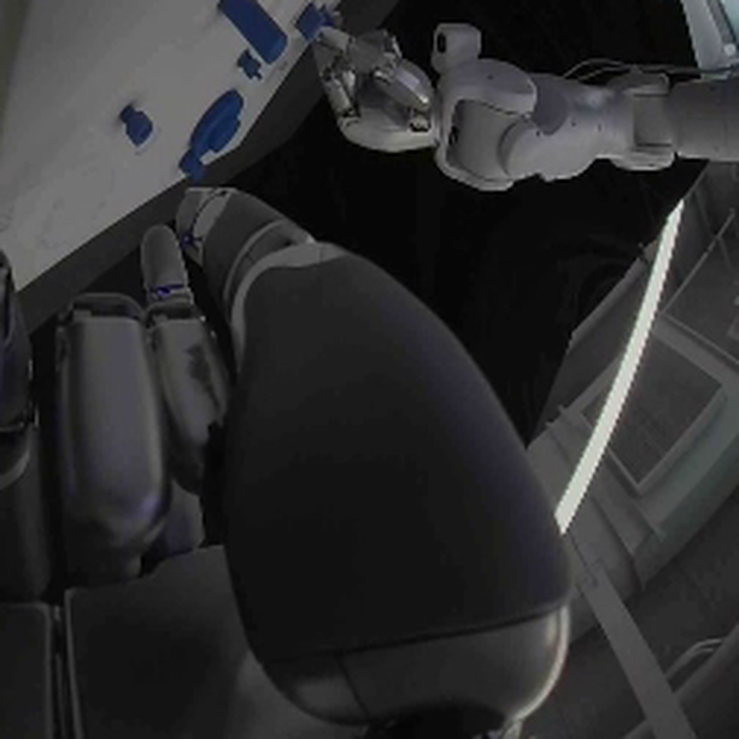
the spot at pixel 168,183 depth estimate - 326 mm
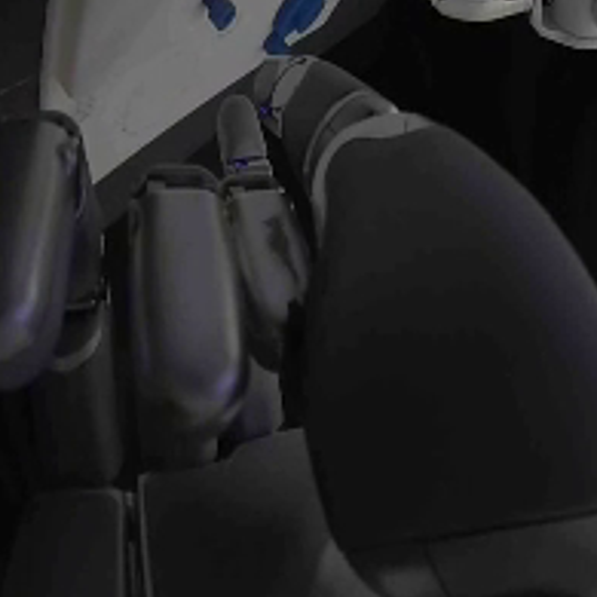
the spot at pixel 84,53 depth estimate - 127 mm
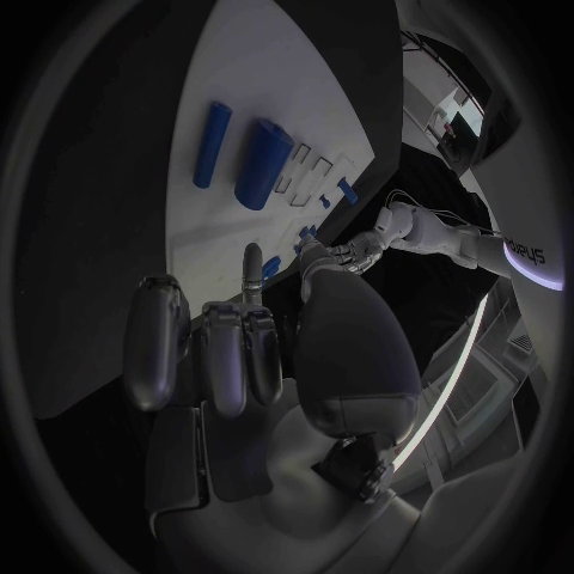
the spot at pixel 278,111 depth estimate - 104 mm
